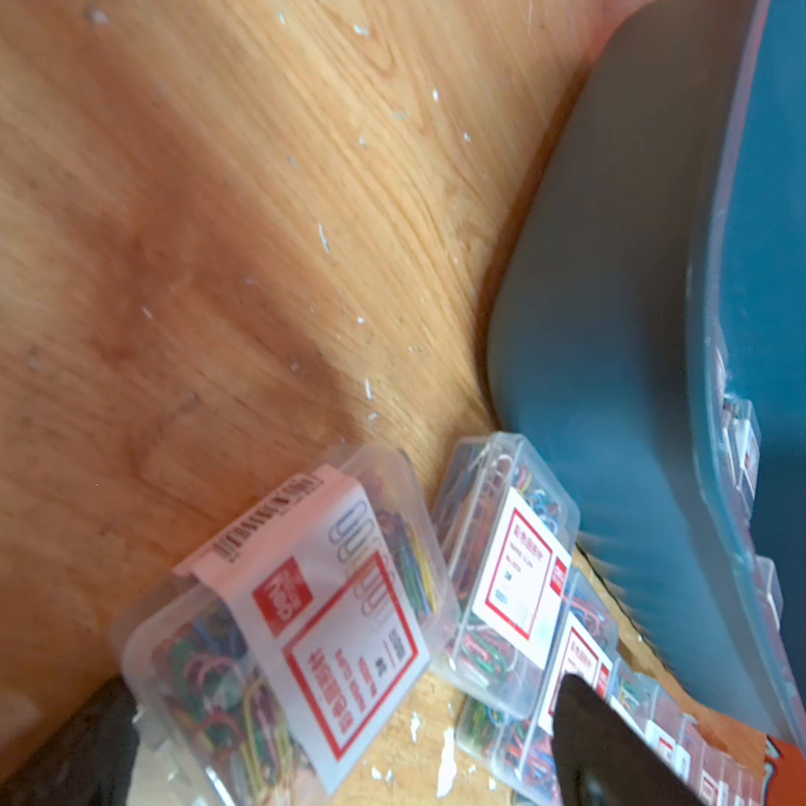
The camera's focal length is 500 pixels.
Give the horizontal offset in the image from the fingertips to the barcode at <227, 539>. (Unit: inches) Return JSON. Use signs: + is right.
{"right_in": -0.9}
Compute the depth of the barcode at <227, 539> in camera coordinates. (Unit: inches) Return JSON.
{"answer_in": 4.0}
